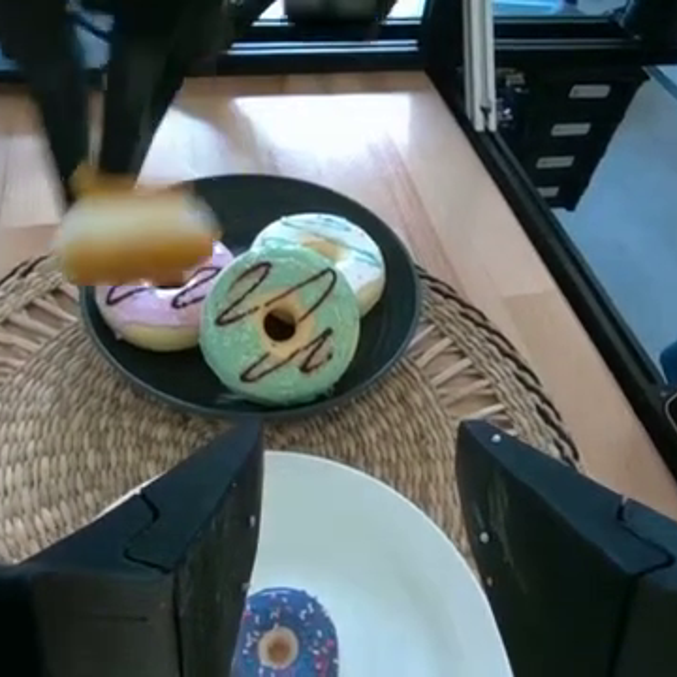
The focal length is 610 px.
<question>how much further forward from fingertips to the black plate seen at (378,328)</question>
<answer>approx. 24.0 cm</answer>
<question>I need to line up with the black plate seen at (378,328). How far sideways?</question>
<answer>right by 3.0 cm</answer>
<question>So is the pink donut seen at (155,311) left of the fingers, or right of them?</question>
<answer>left</answer>
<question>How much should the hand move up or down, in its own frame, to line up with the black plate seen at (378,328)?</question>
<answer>down by 5.6 cm</answer>
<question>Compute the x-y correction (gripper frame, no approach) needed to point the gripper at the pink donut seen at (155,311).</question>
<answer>left by 9.2 cm; down by 3.8 cm</answer>
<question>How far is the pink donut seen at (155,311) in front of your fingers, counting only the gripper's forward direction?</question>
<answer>approx. 21.2 cm</answer>
